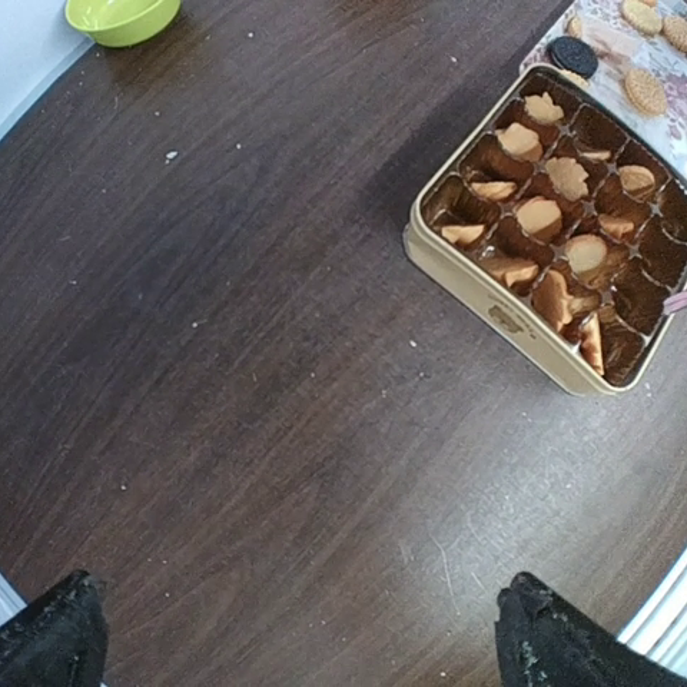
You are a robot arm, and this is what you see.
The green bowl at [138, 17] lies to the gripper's left.
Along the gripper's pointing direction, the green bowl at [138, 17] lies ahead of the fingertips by 0.347 meters.
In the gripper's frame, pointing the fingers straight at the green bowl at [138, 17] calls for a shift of 0.138 meters left and 0.216 meters up.
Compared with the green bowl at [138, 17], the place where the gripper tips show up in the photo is lower.
